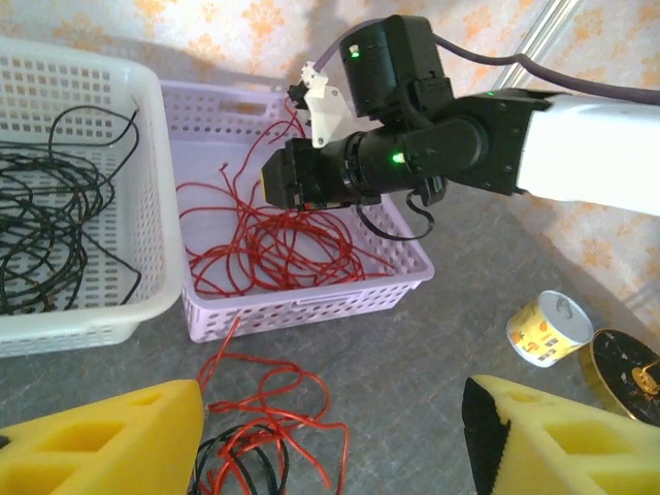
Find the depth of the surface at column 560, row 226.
About 28in
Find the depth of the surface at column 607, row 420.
About 3in
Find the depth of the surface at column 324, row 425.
About 14in
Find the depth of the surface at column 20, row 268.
About 14in
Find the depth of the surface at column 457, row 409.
About 17in
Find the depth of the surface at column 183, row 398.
About 3in
